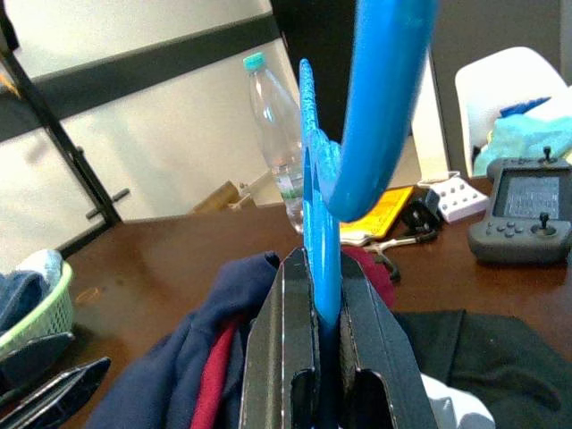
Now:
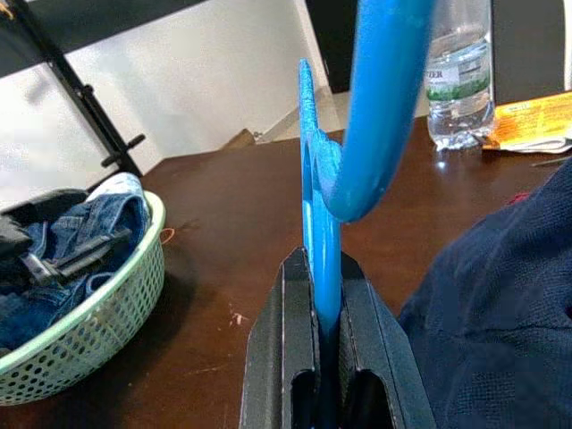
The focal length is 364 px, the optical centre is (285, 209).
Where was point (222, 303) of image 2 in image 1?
[93, 358]
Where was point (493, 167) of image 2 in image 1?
hidden
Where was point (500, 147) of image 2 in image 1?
hidden
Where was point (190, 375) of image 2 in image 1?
hidden
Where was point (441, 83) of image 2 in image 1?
[281, 191]
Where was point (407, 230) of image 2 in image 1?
hidden
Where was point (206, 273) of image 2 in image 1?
[96, 332]
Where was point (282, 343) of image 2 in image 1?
on the gripper
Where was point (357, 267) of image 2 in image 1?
on the gripper
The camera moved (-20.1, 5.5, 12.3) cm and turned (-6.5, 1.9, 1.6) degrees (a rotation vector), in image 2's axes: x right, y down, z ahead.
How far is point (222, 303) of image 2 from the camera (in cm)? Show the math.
Match in image 1: (93, 358)
Lens distortion: small
With the camera's turn undone = (93, 358) rotated by (6.5, -1.9, -1.6) degrees = (89, 319)
Disparity in x = 89 − 222 = -133 px
Pixels from centre = 89 − 285 = -196 px
Depth = (focal length × move right − pixels from centre × move ahead) / disparity = (364 × (-20.1) − (-196) × 12.3) / (-133) = (-7316.4 − (-2410.8)) / (-133) = -4905.6 / (-133) = 36.9 cm
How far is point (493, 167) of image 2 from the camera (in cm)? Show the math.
Match in image 1: hidden, so can't triangulate
Depth ≈ 39.3 cm
